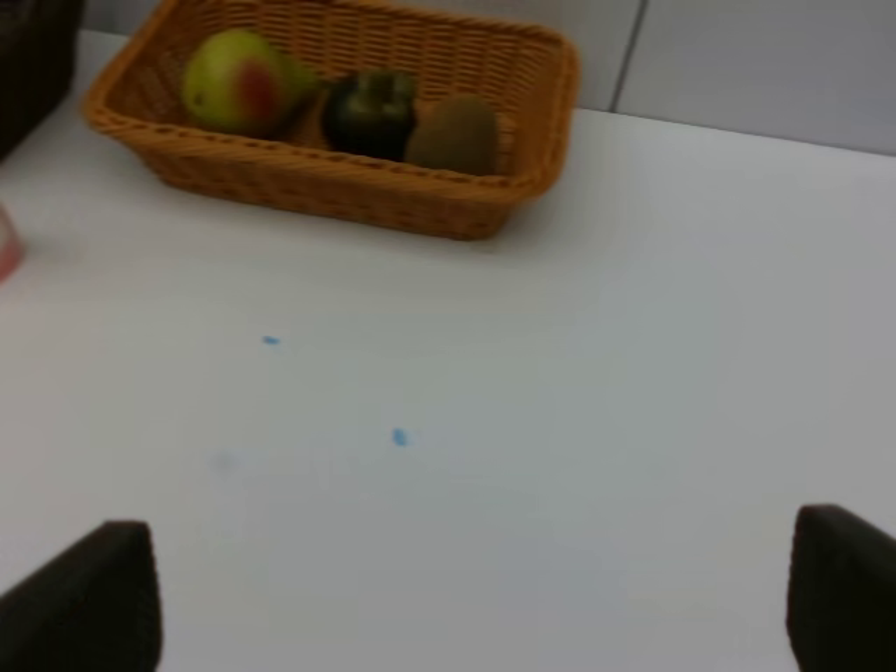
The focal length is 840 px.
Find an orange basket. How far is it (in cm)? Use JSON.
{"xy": [521, 66], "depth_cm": 63.2}
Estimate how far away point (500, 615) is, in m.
0.392
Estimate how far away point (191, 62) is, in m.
0.560
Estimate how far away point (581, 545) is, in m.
0.419
